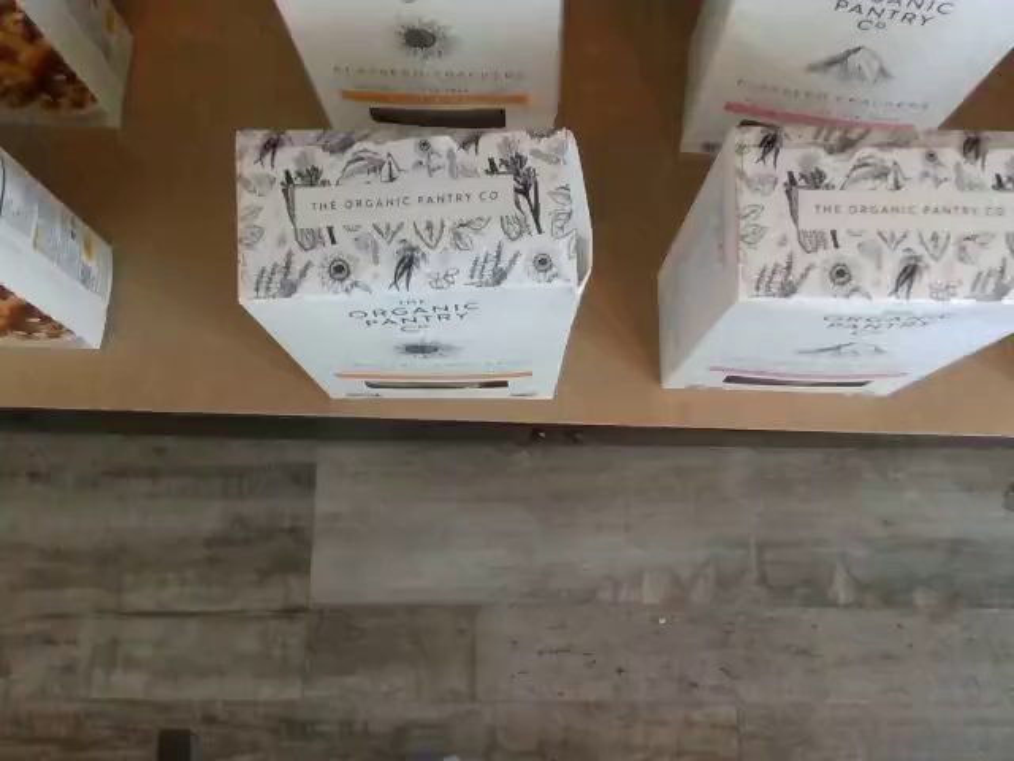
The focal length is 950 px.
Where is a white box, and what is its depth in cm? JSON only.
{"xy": [417, 265], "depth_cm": 33.3}
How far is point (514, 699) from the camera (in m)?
0.548
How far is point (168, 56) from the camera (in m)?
0.548
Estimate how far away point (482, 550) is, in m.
0.566
